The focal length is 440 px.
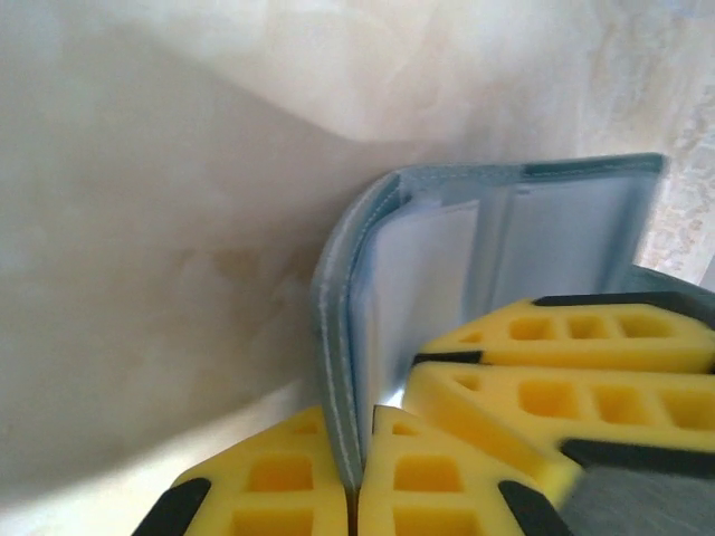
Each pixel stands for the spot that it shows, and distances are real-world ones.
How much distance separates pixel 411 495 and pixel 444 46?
3.63 inches

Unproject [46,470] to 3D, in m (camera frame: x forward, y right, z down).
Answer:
(0.074, -0.052, 0.034)

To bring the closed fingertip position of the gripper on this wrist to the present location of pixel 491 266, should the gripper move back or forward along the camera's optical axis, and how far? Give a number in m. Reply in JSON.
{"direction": "forward", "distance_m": 0.053}

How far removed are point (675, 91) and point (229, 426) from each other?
256 mm

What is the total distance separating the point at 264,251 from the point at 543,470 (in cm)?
6.2

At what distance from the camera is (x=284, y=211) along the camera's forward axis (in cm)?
8.7

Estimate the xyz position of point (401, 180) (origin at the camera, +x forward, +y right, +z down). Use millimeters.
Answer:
(106, 12, -22)

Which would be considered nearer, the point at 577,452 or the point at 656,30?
the point at 577,452

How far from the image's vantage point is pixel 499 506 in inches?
2.27

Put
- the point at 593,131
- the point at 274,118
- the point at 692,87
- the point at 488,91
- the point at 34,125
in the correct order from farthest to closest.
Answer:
the point at 692,87 → the point at 593,131 → the point at 488,91 → the point at 274,118 → the point at 34,125

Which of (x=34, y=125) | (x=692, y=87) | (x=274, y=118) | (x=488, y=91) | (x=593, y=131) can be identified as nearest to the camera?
(x=34, y=125)

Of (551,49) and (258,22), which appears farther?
(551,49)

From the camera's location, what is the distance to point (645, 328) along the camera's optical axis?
0.328 feet

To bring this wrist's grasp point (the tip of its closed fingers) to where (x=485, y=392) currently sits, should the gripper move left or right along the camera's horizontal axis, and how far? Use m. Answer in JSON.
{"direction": "right", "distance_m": 0.026}

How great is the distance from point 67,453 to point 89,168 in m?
0.050

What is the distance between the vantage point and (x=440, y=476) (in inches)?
2.80

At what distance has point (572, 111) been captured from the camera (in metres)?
0.153

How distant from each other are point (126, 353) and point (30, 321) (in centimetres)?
1.6

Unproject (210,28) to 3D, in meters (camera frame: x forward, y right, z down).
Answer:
(0.066, -0.021, -0.037)

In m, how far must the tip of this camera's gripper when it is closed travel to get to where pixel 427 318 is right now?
0.050

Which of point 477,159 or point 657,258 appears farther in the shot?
point 657,258

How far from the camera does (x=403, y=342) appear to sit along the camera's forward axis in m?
0.128

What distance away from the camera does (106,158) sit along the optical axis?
0.063m

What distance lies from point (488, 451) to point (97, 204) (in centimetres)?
7.7

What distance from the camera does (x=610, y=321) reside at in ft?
0.333

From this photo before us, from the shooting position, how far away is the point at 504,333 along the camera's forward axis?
104 millimetres

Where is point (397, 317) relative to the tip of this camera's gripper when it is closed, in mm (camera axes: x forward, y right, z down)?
(28, 12, -22)
